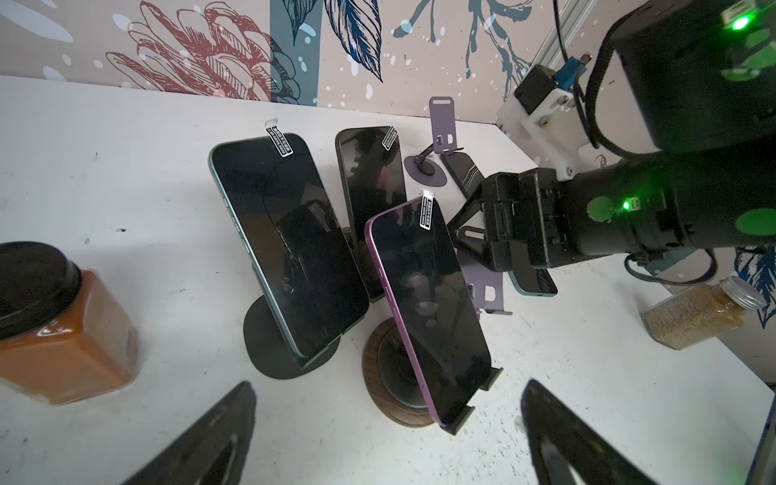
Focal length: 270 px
Rotate the picture so its left edge becomes the top. Is the brown-filled jar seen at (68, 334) now above or below the purple-edged phone?
(A) above (B) below
(A)
Which side of the brown-filled jar do I nudge, left or right, so it ends up closer to the middle of the image?
(A) right (B) left
(B)
Looking from the bottom of the picture upward, is the brown-filled jar seen earlier than the purple-edged phone?
(A) no (B) yes
(B)
After a quarter turn clockwise of the image, which of the purple-edged phone or the brown-filled jar lies closer to the right edge?
(A) the brown-filled jar (B) the purple-edged phone
(B)
